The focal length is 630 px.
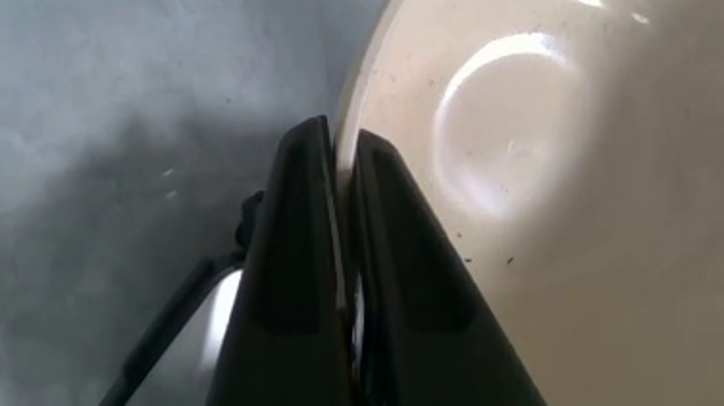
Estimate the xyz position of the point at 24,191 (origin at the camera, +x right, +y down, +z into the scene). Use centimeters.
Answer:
(-38.3, -1.3, 66.3)

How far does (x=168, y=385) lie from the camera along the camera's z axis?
0.518m

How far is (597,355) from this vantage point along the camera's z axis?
181 millimetres

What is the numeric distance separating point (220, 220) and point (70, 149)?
196 millimetres

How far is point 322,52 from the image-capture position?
2.597ft

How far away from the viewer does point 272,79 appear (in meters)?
0.768

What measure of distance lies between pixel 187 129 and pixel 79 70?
14.0cm

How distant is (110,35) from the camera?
2.244 ft

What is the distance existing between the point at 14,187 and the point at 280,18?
37.4 centimetres

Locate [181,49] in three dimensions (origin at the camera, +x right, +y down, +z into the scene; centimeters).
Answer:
(-21.7, -18.5, 71.9)

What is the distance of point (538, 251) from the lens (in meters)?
0.192

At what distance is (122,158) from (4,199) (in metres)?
0.136

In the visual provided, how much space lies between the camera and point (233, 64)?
746 millimetres

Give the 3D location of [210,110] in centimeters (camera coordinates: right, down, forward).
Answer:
(-18.6, -11.3, 74.0)

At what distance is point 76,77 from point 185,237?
227 mm

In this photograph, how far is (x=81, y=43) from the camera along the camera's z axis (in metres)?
0.672

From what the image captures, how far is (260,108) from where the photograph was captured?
0.766 meters
